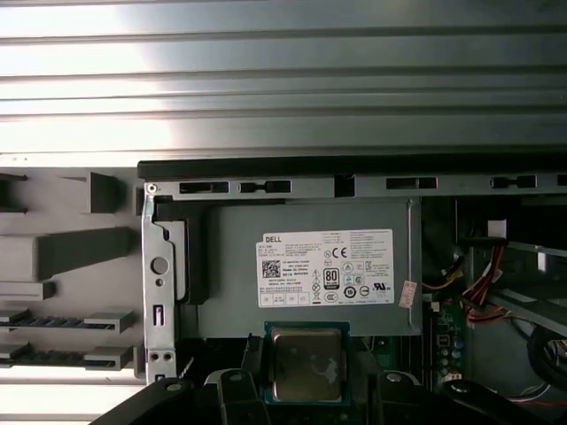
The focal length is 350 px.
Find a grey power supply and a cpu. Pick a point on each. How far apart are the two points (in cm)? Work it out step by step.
Grey power supply: pixel (310, 266), depth ≈ 20.0 cm
Cpu: pixel (306, 365), depth ≈ 15.0 cm
Gap in the image plane ≈ 3.6 cm
Depth gap = 20.0 - 15.0 = 5.0 cm
Total distance = sqrt(gap in the image plane^2 + depth gap^2) = sqrt(3.6^2 + 5.0^2) = 6.2 cm
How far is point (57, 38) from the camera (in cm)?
36.1
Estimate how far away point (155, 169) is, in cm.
18.7
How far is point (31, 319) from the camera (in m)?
0.351
